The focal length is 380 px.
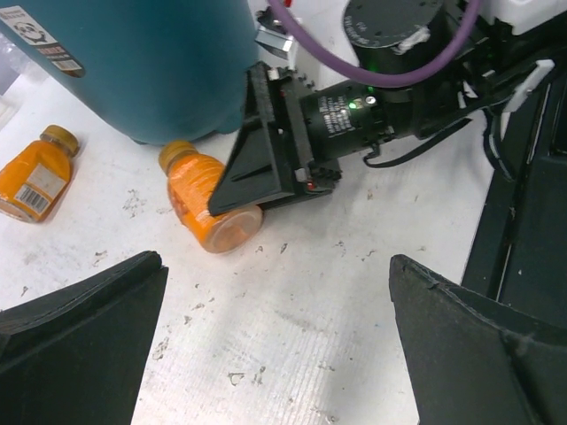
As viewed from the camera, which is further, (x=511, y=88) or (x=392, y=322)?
(x=392, y=322)

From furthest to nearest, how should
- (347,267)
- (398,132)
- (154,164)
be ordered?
(154,164)
(347,267)
(398,132)

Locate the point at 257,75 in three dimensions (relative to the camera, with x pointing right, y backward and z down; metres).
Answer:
(-0.020, -0.289, -0.103)

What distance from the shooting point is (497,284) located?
12.04 inches

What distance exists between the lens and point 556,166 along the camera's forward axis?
0.333 meters

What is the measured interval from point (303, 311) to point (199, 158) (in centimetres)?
17.0

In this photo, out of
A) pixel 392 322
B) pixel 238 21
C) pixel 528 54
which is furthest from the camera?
pixel 238 21

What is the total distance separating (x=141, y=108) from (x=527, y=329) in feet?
1.208

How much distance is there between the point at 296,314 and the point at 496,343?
27.5 cm

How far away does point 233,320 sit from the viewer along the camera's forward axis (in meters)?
0.349

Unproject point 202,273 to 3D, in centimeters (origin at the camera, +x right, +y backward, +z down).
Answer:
(-8.0, -37.8, 6.0)

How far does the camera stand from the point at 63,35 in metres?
0.287

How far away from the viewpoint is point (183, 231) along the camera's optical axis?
405 mm

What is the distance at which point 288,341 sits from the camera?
328 mm

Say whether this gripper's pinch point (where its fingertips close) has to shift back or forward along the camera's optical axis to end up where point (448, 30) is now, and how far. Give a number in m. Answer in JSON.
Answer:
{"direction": "forward", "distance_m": 0.068}

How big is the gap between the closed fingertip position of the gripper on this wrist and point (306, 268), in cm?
20.7

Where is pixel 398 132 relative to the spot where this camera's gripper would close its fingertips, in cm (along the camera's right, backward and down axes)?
(8.8, -13.4, -7.8)

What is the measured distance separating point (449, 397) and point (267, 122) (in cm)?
22.8

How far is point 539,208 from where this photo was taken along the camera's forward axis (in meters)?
0.322

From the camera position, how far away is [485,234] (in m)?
0.325

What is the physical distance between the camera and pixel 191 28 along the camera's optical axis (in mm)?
322

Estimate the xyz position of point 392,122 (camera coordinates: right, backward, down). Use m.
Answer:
(0.079, -0.277, -0.065)

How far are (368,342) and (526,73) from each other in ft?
0.732

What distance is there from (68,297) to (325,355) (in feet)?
0.838

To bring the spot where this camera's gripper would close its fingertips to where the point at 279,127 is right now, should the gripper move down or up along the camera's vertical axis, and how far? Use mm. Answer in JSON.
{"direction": "up", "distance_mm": 83}

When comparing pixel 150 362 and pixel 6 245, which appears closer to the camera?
pixel 150 362

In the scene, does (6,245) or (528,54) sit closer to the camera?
(528,54)
